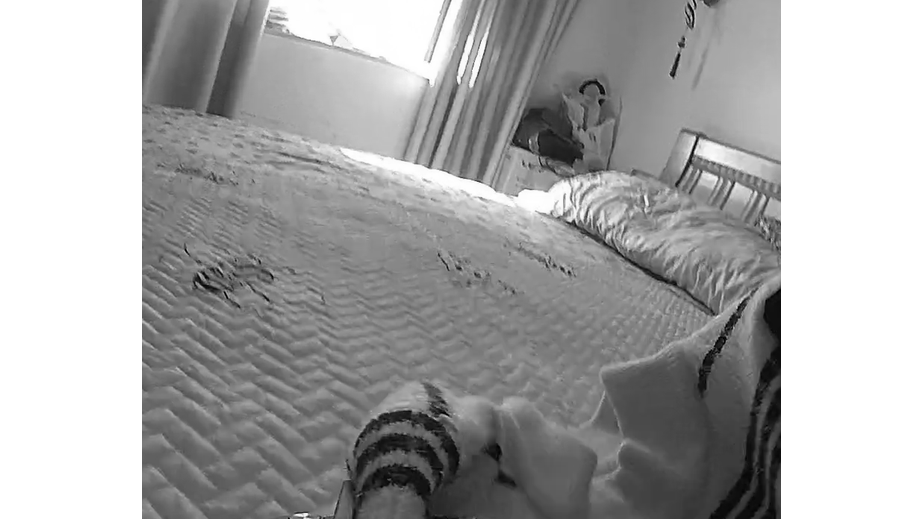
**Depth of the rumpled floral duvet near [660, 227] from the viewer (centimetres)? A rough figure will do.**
149 centimetres.

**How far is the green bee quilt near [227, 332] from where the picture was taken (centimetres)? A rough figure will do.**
34 centimetres.

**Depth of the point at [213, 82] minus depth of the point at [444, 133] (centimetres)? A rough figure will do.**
-50 centimetres.

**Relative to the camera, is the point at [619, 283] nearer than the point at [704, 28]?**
Yes.

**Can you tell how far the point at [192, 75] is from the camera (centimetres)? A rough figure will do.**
211 centimetres.

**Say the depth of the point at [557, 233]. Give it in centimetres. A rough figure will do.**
151 centimetres.

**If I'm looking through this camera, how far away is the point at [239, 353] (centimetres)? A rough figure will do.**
32 centimetres.

